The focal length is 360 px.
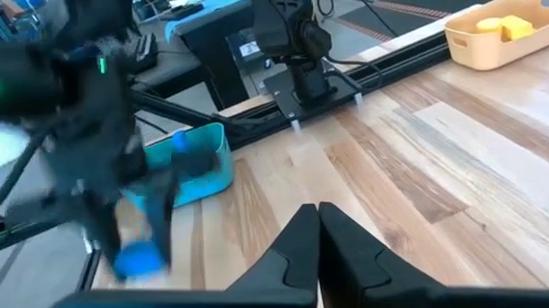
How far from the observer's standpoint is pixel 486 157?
0.363 m

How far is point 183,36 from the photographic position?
0.875m

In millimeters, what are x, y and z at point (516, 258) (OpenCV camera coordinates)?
(186, 80, 265)

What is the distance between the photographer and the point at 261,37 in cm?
50.6

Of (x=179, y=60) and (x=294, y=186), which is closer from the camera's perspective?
(x=294, y=186)

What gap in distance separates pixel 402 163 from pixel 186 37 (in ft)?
2.190

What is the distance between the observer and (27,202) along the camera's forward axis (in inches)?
12.12

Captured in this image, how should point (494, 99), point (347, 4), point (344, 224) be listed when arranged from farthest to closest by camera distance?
point (347, 4) → point (494, 99) → point (344, 224)

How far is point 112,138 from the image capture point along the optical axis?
0.299 meters

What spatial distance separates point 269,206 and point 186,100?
1.860 ft

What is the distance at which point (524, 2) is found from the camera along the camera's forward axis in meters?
0.528

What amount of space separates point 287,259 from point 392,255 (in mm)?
21

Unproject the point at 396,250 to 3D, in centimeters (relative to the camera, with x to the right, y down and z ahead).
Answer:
(10.8, 8.5, 30.8)

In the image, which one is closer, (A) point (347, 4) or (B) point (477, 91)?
(B) point (477, 91)

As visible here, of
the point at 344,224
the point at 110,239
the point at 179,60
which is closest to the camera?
the point at 344,224

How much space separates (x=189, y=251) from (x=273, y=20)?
318mm

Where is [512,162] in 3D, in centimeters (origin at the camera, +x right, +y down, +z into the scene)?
(23.6, 0.9, 34.4)

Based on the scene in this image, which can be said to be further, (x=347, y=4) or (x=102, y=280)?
(x=347, y=4)

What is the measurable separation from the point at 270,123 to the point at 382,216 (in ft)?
0.862

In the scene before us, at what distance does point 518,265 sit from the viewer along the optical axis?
0.852 ft

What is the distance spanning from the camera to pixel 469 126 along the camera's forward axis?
412 millimetres

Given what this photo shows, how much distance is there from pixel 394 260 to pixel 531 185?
1.062 feet

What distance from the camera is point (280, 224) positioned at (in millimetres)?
390
